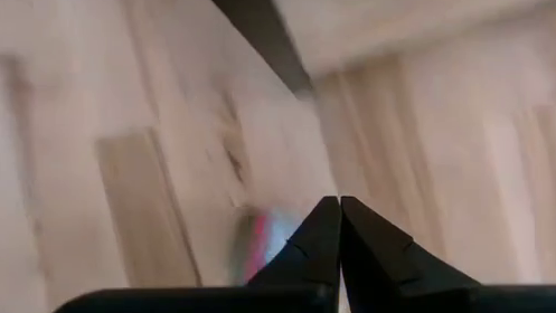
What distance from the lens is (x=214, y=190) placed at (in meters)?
0.213

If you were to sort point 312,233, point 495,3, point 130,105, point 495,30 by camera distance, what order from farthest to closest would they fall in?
point 130,105
point 495,30
point 495,3
point 312,233

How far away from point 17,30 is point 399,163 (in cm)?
23.8

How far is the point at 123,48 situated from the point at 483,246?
0.234 meters

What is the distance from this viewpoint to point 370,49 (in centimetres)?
15.8

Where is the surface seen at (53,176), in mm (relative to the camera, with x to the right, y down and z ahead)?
(-133, 12, 226)

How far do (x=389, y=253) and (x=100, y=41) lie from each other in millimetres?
214

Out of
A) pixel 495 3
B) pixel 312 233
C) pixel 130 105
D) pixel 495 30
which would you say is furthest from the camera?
pixel 130 105

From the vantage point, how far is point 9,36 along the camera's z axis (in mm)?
227

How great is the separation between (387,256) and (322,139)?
0.455ft

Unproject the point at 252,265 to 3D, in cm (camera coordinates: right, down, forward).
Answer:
(-1.4, 6.2, 21.1)

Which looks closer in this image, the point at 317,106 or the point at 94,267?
the point at 317,106

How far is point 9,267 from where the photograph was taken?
0.759 ft

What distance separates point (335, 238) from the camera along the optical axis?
76mm

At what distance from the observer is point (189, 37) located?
212 mm

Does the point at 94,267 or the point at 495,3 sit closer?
the point at 495,3

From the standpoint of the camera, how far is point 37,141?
227 mm

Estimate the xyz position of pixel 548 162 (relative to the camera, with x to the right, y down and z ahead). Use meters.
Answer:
(0.149, 0.004, 0.186)

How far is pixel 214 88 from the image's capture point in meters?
0.211

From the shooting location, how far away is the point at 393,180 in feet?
0.651

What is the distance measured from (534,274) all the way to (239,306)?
0.712 ft

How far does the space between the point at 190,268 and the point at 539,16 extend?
24.2 centimetres
